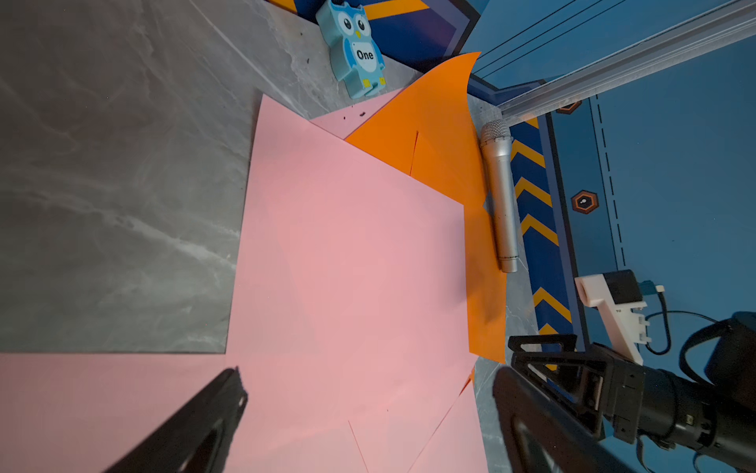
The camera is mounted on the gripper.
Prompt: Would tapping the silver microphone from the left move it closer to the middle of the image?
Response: No.

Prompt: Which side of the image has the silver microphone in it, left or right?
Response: Right.

